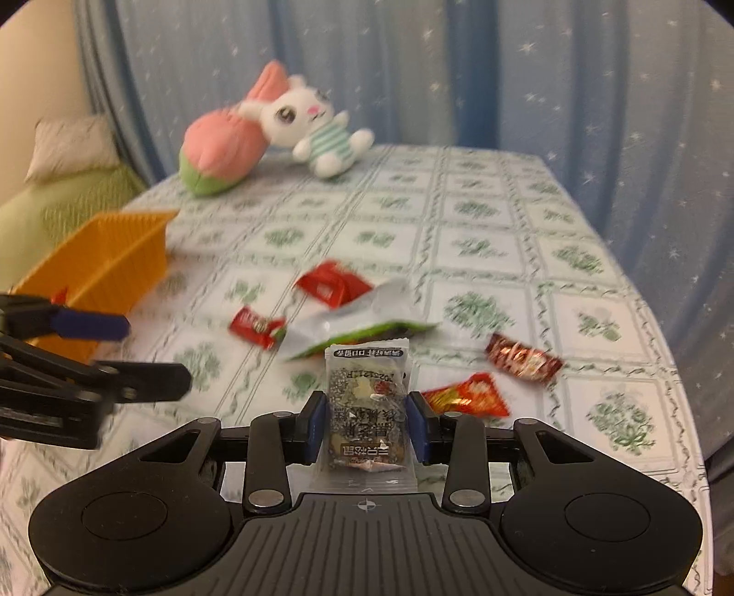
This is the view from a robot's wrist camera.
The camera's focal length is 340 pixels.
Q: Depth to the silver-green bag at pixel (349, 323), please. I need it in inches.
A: 8.8 in
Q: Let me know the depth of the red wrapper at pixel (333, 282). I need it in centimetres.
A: 26.4 cm
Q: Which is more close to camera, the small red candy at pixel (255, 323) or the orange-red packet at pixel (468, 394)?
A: The orange-red packet
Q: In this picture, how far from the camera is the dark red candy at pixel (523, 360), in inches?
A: 7.7 in
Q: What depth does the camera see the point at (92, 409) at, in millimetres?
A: 85 mm
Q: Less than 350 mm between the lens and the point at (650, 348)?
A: Yes
